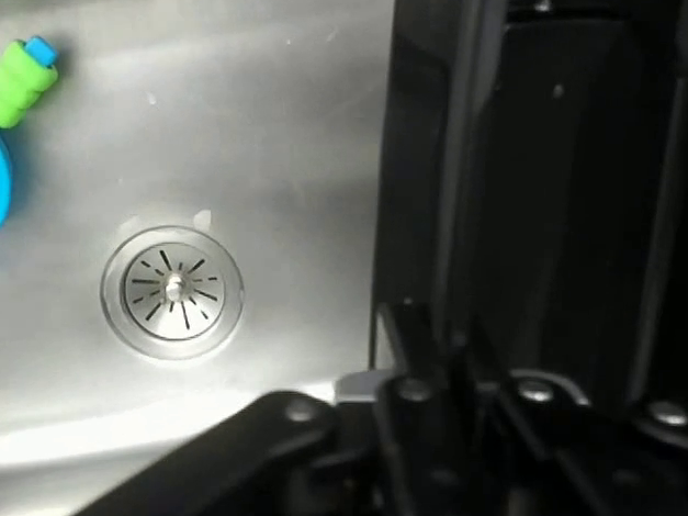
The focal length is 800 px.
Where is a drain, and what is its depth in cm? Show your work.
Location: (170, 294)
Edge pixels: (102, 293), (241, 293)
Span in pixels = 241 - 102 = 139 px
Actual span ≈ 11.4 cm
Distance = focal length × actual span / span in pixels = 800 × 11.4 / 139 = 65.6 cm
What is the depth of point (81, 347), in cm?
67.4
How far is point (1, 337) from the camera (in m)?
0.670
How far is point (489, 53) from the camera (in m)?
0.144
